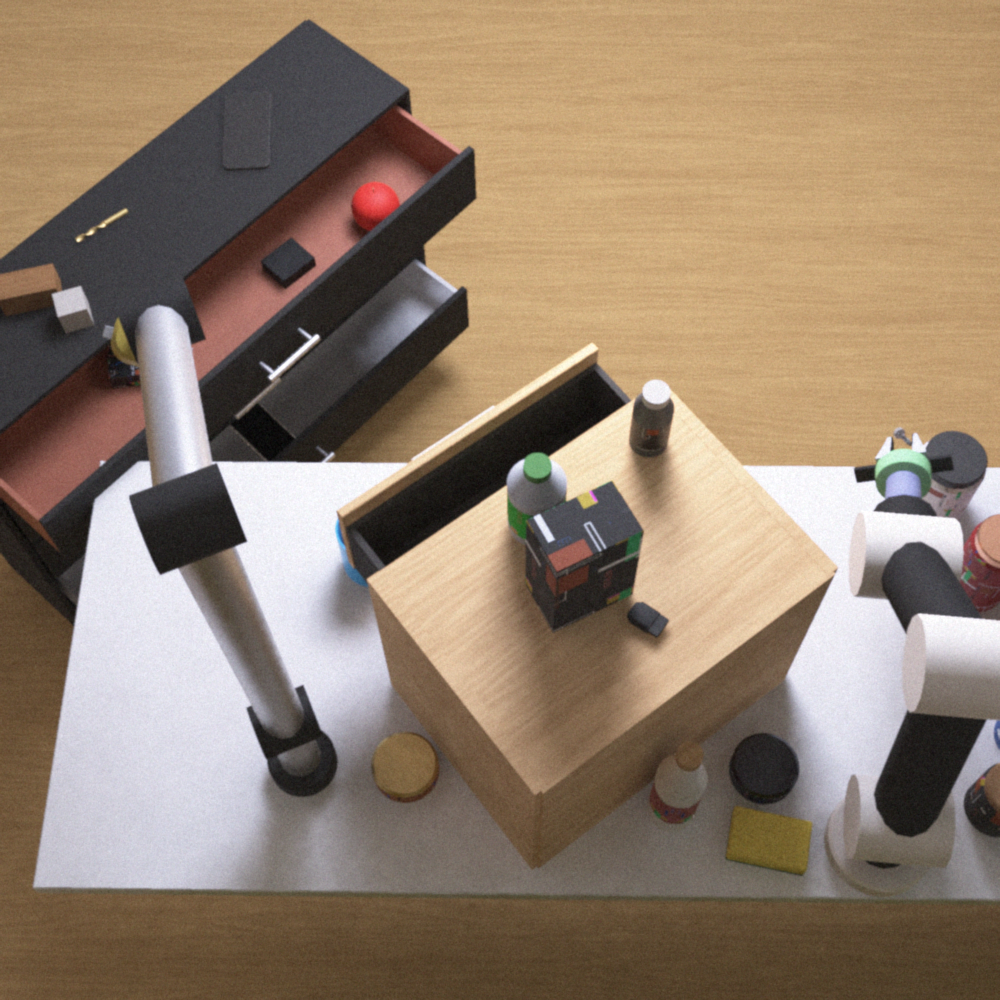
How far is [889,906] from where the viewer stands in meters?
2.39

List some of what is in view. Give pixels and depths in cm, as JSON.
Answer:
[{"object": "box", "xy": [582, 555], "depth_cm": 142.9}, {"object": "bottle", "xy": [678, 788], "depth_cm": 166.9}]

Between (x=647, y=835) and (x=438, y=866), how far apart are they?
0.864 ft

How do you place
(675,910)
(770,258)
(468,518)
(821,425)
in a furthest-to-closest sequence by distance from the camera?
1. (770,258)
2. (821,425)
3. (675,910)
4. (468,518)

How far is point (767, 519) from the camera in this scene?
1624 mm

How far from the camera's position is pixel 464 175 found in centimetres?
228.5

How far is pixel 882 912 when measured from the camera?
2.38 metres

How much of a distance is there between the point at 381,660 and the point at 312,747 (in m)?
0.19

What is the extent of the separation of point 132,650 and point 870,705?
974 millimetres

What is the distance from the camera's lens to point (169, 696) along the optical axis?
6.225 ft

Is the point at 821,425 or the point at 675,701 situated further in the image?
the point at 821,425

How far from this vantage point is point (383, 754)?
5.980 ft

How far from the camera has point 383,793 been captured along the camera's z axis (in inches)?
71.70

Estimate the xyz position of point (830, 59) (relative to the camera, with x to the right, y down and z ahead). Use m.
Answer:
(0.736, -0.981, 3.223)

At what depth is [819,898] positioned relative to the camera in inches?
69.79

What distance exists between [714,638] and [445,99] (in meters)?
1.95

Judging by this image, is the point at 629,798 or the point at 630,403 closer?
the point at 630,403

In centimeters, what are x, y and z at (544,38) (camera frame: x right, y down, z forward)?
(10.0, -104.0, 326.1)
